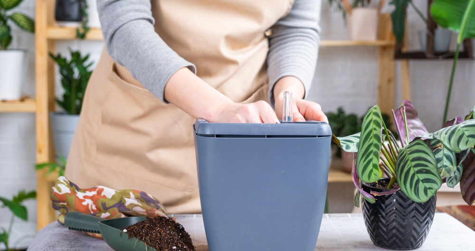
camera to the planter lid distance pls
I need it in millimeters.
around 791 mm
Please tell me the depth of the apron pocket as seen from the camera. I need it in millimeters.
around 1214 mm
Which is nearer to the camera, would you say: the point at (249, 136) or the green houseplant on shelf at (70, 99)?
the point at (249, 136)
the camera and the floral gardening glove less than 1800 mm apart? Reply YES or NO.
YES
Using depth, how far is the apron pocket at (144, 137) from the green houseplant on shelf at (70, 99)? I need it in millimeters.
around 1008 mm
